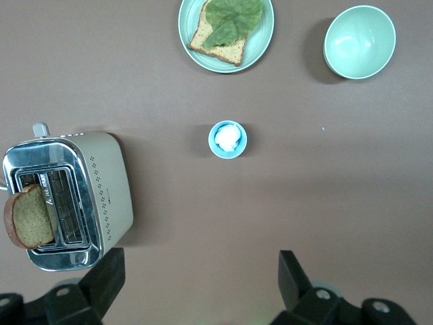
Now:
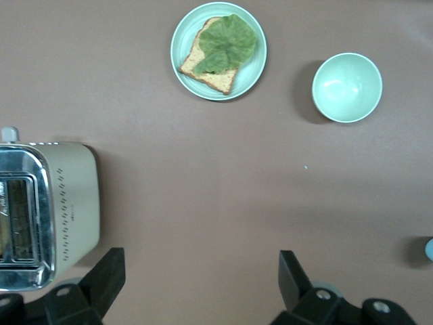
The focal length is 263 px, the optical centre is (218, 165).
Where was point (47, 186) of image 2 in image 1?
[84, 173]
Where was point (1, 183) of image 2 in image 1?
[43, 175]
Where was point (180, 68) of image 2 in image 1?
[190, 44]
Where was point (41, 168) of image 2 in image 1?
[76, 157]
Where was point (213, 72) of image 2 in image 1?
[223, 45]
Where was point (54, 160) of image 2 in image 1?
[85, 148]
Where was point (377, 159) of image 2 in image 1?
[395, 112]
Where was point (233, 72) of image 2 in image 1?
[243, 41]
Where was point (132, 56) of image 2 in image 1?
[140, 39]
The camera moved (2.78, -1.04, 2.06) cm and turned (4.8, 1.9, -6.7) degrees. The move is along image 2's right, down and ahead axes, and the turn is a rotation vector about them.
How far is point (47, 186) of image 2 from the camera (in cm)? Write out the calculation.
Match in image 1: (84, 173)
Lens distortion: small
With the camera's turn undone = (84, 173) rotated by (-4.8, -1.9, 6.7) degrees = (71, 179)
Disparity in x = 71 - 47 = 24 px
Pixels from centre = 71 - 218 = -147 px
Depth = (focal length * move right - pixels from centre * move ahead) / disparity = (263 * 2.78 - (-147) * 2.06) / 24 = (731.14 - (-302.82)) / 24 = 1033.96 / 24 = 43.1 cm
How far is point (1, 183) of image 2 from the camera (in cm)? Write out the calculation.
Match in image 1: (43, 175)
Lens distortion: small
With the camera's turn undone = (43, 175) rotated by (-4.8, -1.9, 6.7) degrees = (28, 176)
Disparity in x = 28 - 1 = 27 px
Pixels from centre = 28 - 218 = -190 px
Depth = (focal length * move right - pixels from centre * move ahead) / disparity = (263 * 2.78 - (-190) * 2.06) / 27 = (731.14 - (-391.4)) / 27 = 1122.54 / 27 = 41.6 cm
